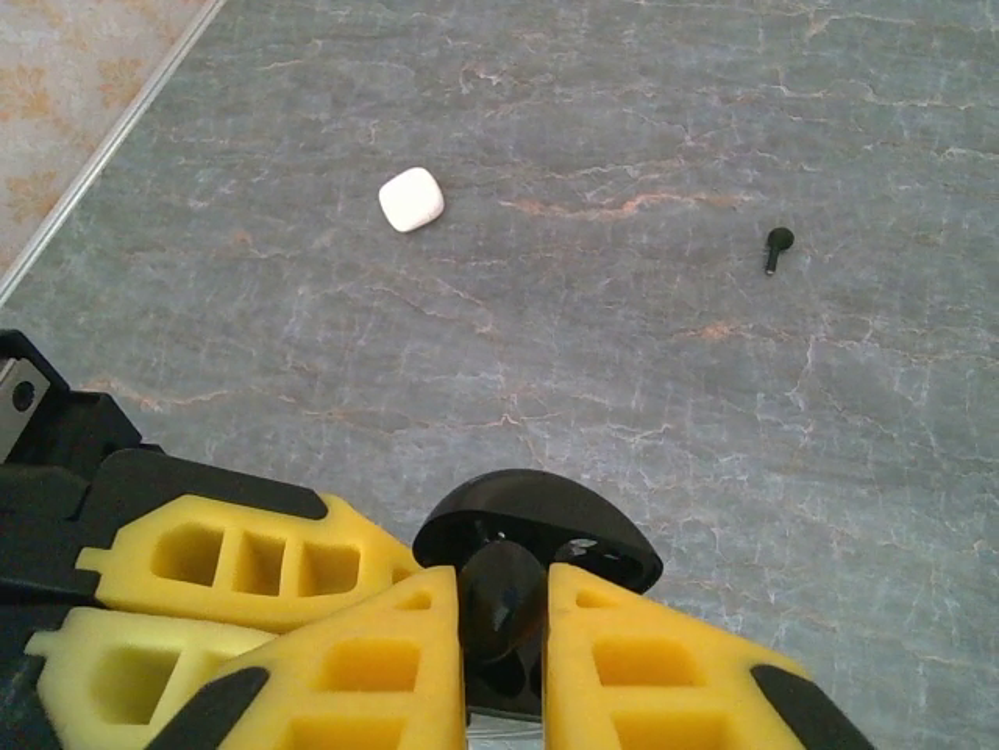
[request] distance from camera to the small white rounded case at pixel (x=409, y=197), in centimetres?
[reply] Looks like 45.9 cm.
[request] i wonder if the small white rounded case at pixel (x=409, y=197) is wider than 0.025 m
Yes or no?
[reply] Yes
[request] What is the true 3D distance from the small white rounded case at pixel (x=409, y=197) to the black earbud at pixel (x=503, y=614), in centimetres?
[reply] About 41.7 cm.
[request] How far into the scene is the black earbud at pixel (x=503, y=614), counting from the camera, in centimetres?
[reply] About 8.2 cm from the camera.
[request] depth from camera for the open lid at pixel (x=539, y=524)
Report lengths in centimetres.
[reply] 10.8 cm or so.
